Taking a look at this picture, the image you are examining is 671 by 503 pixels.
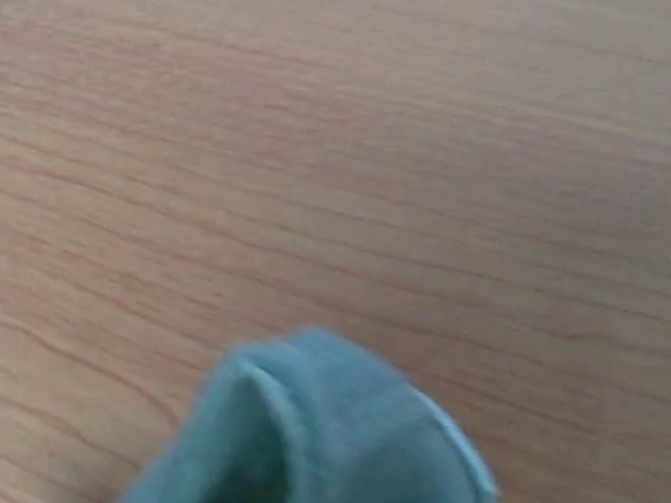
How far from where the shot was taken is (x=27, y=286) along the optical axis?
0.172m

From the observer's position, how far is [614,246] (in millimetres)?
160

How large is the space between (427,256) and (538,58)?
5.2 centimetres

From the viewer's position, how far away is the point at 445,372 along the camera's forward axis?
0.512 ft

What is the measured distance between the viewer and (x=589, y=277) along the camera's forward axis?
0.159m

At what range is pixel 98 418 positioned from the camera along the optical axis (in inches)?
6.31

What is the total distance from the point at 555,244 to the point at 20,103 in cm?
13.5

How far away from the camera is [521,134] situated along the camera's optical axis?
17.0 cm

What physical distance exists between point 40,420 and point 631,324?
12.7 centimetres

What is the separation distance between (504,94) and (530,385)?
0.065 m

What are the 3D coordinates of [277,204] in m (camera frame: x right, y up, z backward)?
(-0.014, 0.011, -0.171)

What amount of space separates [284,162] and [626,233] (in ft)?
0.243

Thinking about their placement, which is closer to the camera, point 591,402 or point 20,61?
point 591,402

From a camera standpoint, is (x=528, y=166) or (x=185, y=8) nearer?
(x=528, y=166)

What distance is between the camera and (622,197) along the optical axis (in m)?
0.163

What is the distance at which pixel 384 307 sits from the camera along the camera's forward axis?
0.530ft

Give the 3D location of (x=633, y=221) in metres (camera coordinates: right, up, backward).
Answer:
(0.060, 0.006, -0.161)

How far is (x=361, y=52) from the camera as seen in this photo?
180 mm

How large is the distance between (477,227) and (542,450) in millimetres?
48

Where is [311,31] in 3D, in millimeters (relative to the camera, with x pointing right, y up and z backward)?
(-6, 53, -184)
